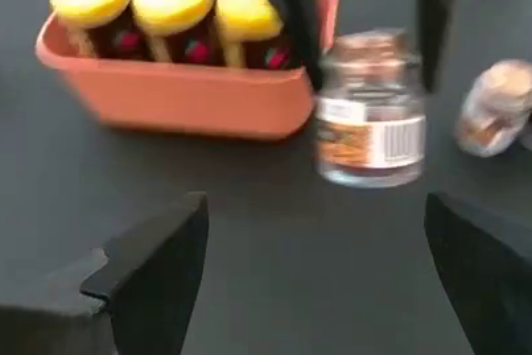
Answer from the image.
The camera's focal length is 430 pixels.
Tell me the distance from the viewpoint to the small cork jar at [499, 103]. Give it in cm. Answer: 28.2 cm
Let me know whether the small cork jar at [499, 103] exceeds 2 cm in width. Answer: yes
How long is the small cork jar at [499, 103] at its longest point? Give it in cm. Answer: 7.3 cm
